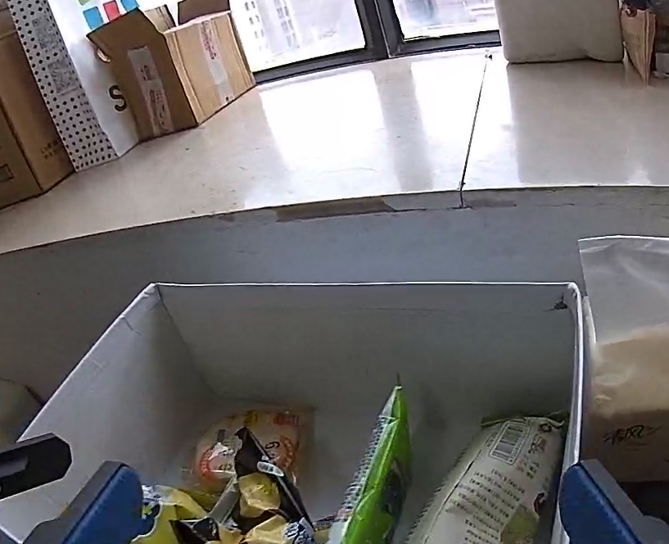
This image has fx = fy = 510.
The distance of the glossy green packet at (x=362, y=526) from the dotted paper bag at (x=59, y=58) is about 0.776 m.
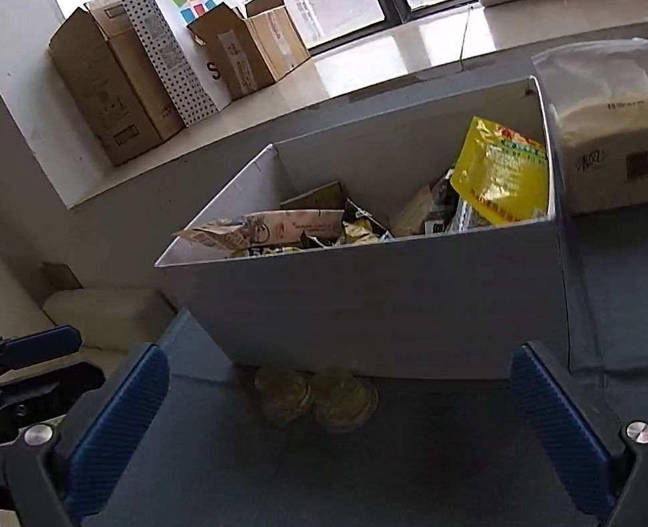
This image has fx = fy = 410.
The distance of pixel (x=548, y=507) from the tissue pack at (x=628, y=159) is about 0.262 m.
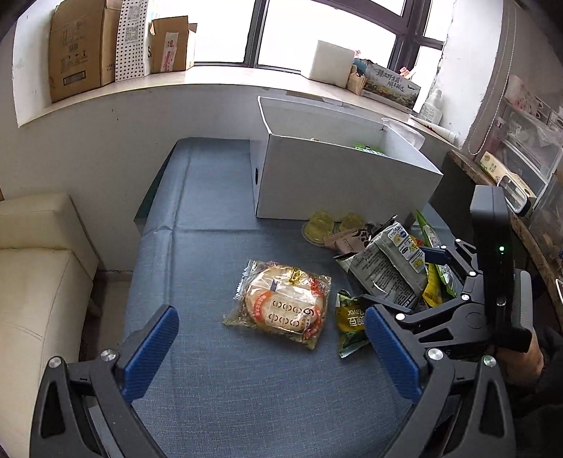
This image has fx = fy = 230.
The distance of the white box at (x=343, y=185) from the blue desk at (x=204, y=244) is about 0.190 m.
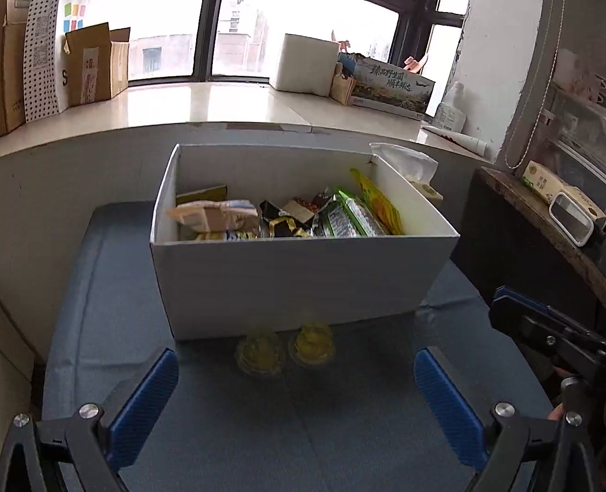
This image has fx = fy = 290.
The distance of the white box at (x=304, y=279) from pixel (x=70, y=198) is about 0.433 m.
